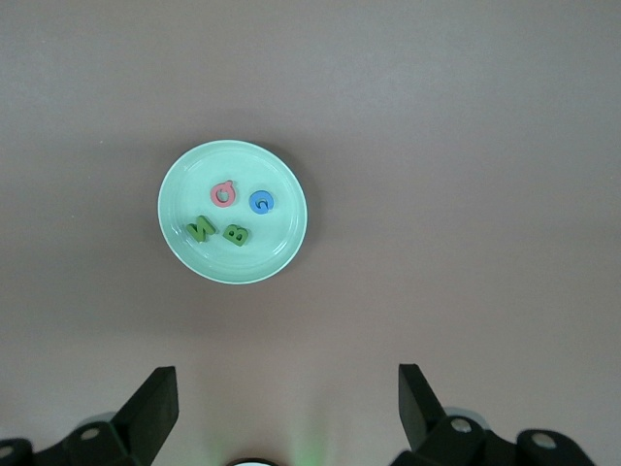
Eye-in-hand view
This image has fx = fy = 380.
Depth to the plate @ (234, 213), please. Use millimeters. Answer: Approximately 520 mm
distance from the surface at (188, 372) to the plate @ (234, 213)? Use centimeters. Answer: Approximately 28.4 cm
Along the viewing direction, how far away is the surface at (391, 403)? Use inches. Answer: Approximately 24.7 in
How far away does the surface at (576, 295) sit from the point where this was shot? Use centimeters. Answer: Approximately 56.6 cm
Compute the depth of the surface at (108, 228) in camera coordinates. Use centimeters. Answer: Approximately 52.9 cm
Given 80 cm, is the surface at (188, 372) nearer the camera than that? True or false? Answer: True
